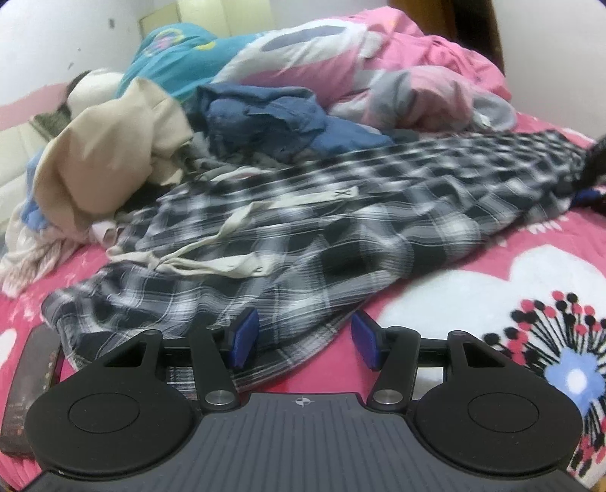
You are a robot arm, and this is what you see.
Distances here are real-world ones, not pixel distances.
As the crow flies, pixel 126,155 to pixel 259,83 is 0.319 meters.
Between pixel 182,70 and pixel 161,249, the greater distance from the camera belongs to pixel 182,70.
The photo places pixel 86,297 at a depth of 0.197 meters.
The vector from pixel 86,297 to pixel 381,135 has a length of 0.533 meters.
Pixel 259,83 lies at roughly 0.521 meters from the camera.
